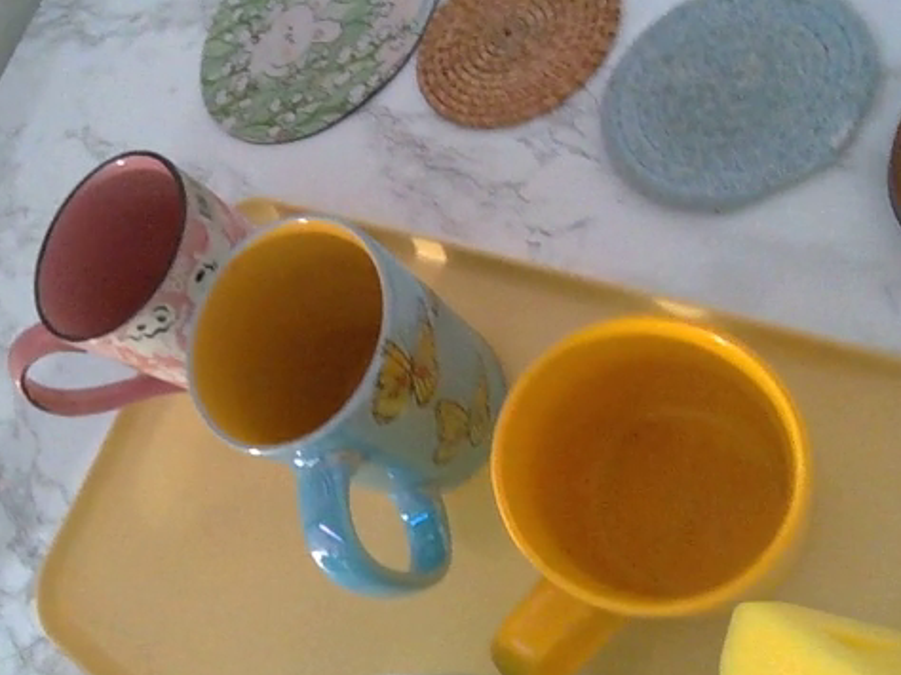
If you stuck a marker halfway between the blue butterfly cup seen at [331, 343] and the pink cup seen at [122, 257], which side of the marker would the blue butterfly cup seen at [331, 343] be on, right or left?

Right.

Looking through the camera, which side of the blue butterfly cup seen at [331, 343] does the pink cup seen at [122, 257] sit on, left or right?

Left.

